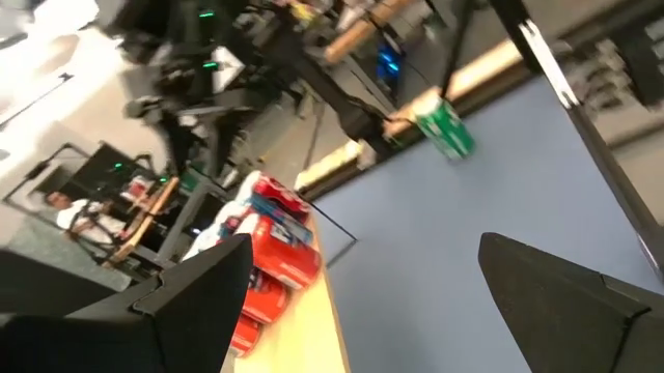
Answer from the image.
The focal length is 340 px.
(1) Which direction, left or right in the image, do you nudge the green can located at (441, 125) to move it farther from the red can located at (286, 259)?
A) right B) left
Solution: A
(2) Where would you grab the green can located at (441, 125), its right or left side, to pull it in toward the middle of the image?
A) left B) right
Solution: A
